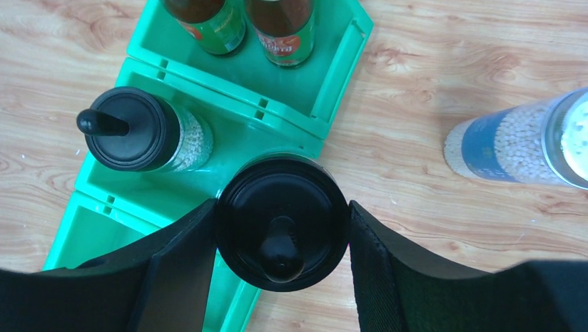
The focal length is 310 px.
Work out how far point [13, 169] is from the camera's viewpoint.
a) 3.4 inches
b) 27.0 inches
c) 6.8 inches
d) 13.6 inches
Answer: d
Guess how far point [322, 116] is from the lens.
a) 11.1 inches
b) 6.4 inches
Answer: a
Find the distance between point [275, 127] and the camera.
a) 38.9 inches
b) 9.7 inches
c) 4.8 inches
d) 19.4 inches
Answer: b
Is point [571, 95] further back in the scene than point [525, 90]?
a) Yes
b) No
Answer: b
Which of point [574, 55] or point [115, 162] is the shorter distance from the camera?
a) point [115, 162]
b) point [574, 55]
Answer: a
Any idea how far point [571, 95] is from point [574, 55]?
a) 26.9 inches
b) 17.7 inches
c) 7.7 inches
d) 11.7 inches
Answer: c
